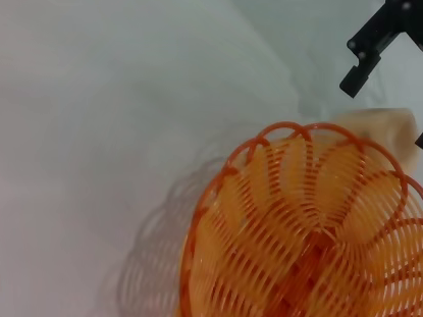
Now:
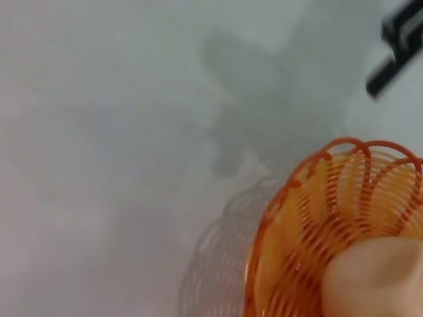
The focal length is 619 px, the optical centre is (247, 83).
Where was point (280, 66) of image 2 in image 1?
[228, 46]
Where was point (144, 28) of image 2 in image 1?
[83, 9]
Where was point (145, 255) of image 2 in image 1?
[83, 245]
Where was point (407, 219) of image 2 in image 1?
[353, 200]
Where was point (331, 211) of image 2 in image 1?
[276, 197]
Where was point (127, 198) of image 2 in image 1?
[65, 187]
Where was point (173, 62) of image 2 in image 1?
[115, 45]
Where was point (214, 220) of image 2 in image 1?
[157, 206]
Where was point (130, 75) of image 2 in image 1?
[68, 60]
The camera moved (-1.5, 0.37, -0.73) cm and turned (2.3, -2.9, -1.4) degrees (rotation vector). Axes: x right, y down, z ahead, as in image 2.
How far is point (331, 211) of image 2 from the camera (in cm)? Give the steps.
Same point in image 1: (276, 197)
Lens distortion: small
Corrected for the turn = (276, 197) rotated by (-2.3, 2.9, 1.4) degrees = (305, 224)
Shift in x = 305 - 331 = -26 px
Pixels from centre = 305 - 247 = 58 px
Depth = (focal length * move right - pixels from centre * move ahead) / shift = (619 * (-1.5) - 58 * (-0.73)) / (-26) = (-928.5 - (-42.34)) / (-26) = -886.16 / (-26) = 34.1 cm
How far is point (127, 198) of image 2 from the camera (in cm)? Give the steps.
Same point in image 1: (65, 187)
Lens distortion: small
Corrected for the turn = (65, 187) rotated by (-2.3, 2.9, 1.4) degrees = (95, 207)
Shift in x = 95 - 127 = -32 px
Pixels from centre = 95 - 247 = -152 px
Depth = (focal length * move right - pixels from centre * move ahead) / shift = (619 * (-1.5) - (-152) * (-0.73)) / (-32) = (-928.5 - 110.96) / (-32) = -1039.46 / (-32) = 32.5 cm
